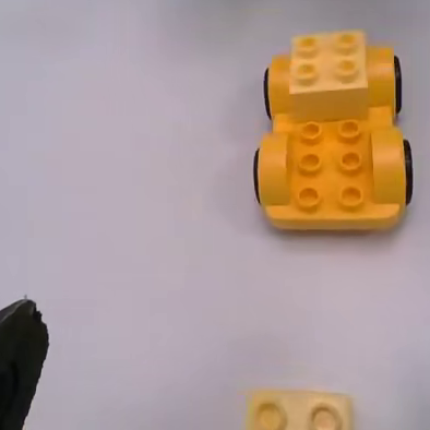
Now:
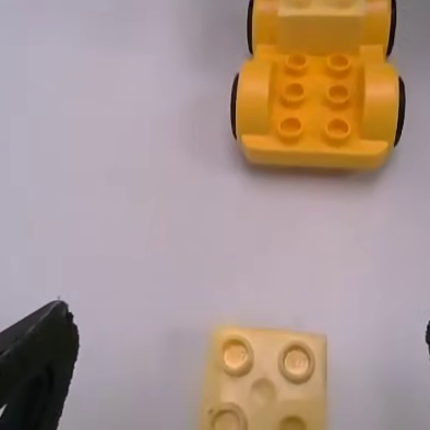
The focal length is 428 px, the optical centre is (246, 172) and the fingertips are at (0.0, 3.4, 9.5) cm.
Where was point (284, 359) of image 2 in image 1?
[313, 420]
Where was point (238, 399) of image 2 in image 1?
out of view
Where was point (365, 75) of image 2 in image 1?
[372, 143]
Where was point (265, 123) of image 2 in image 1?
[286, 194]
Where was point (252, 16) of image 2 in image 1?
[268, 89]
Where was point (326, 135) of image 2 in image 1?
[341, 203]
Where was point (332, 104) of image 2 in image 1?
[345, 171]
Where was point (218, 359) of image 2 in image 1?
[255, 424]
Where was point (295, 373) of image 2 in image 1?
out of view
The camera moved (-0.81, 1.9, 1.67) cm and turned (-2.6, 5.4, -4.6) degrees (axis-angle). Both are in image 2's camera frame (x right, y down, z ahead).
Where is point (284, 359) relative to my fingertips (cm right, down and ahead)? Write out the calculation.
Same point in image 1: (313, 420)
Lens distortion: small
Without the rotation = (313, 420) rotated by (2.6, -5.4, 4.6) degrees = (252, 396)
Shift in y = 396 − 359 = 37 px
Pixels from centre = 396 − 172 = 224 px
Depth = (focal length × move down − pixels from centre × move ahead) / shift = (428 × 1.9 − 224 × 1.67) / 37 = (813.2 − 374.08) / 37 = 439.12 / 37 = 11.9 cm
Right of the camera = (x − centre x) × depth / focal length = (284 − 246) × 11.9 / 428 = 1.1 cm
Down from the camera = (y − centre y) × depth / focal length = (359 − 172) × 11.9 / 428 = 5.2 cm
From the fingertips = (right, down, depth) − fingertips = (1.1, 5.2, 11.9) − (0.0, 3.4, 9.5) = (1.1, 1.8, 2.4) cm
Would closing now pinch that exact spot? no
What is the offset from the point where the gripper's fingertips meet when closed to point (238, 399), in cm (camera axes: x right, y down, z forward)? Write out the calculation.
Same point in image 1: out of view, so can't triangulate
Depth by eye ≈ 10.9 cm
Right of the camera = (x − centre x) × depth / focal length = (238 − 246) × 10.9 / 428 = -0.2 cm
Down from the camera = (y − centre y) × depth / focal length = (399 − 172) × 10.9 / 428 = 5.8 cm
From the fingertips = (right, down, depth) − fingertips = (-0.2, 5.8, 10.9) − (0.0, 3.4, 9.5) = (-0.2, 2.4, 1.4) cm
Would closing now pinch that exact spot? no
